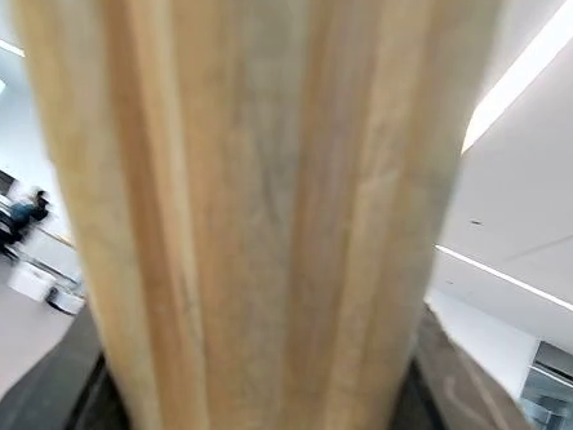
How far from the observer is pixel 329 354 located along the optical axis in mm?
57

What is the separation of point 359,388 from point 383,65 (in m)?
0.04

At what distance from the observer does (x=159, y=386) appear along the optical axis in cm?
5.8

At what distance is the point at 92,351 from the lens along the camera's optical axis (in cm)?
5.9

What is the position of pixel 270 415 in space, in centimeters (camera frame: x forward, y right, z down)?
(6.1, -0.3, 3.2)

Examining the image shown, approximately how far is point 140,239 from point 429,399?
0.152 feet

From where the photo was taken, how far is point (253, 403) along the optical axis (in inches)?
2.37

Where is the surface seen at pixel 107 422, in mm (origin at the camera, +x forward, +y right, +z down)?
(57, -28, 33)

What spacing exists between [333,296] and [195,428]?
0.110ft

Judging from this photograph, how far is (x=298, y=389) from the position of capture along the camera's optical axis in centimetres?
6.0

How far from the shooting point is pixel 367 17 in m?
0.04

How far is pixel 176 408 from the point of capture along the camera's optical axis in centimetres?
6.0

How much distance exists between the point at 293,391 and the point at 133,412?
0.088ft

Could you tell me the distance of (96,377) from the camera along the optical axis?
56 millimetres

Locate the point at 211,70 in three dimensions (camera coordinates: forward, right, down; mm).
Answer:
(41, -8, -15)

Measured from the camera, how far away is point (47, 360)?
5.8 cm
